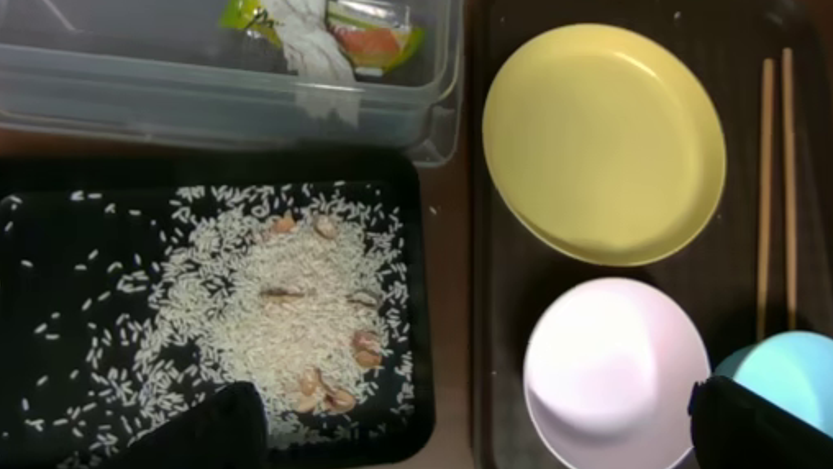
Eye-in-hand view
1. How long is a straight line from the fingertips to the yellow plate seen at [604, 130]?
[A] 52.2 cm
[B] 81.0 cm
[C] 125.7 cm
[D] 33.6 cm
D
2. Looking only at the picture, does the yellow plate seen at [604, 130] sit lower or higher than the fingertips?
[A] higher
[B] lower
A
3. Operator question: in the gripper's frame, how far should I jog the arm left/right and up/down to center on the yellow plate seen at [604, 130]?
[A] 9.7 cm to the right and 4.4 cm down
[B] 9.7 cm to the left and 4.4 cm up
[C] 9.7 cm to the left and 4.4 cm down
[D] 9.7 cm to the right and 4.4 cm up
A
